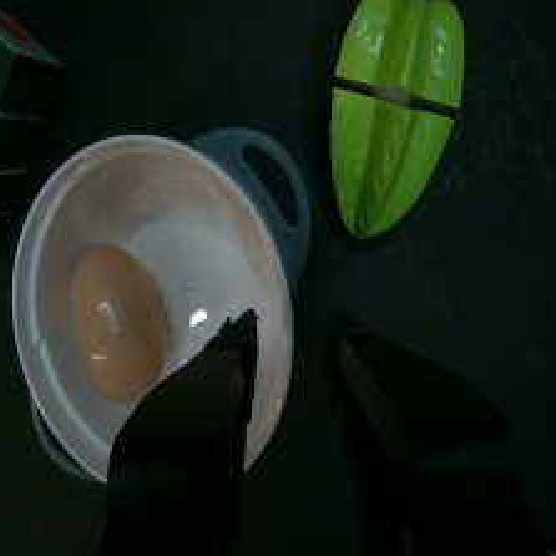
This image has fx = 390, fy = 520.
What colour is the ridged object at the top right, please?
It is bright green.
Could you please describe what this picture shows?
A brown egg sits in a white-lined bowl or pot with grey-blue handles on a dark surface, next to a green, ridged object that looks like a star fruit with a cut across it, while two dark gripper fingers reach in from the bottom.
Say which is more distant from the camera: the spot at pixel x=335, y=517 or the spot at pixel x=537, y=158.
The spot at pixel x=335, y=517
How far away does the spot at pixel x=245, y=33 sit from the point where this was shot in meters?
0.183 meters
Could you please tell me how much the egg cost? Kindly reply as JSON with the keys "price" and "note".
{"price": null, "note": "I'm sorry, but the egg's price can't be told from this photo."}
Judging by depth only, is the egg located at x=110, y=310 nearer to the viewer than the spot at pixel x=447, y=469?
No
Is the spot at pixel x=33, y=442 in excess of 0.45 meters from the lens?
No
